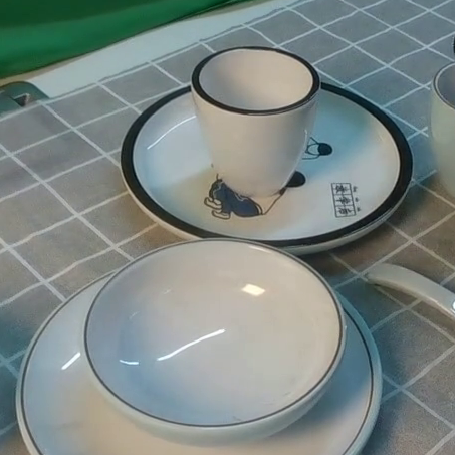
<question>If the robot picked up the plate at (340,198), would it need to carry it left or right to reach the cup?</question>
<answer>Left.</answer>
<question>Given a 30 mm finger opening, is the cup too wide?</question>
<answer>Yes.</answer>
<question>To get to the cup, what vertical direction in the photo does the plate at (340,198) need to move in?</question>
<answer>Up.</answer>
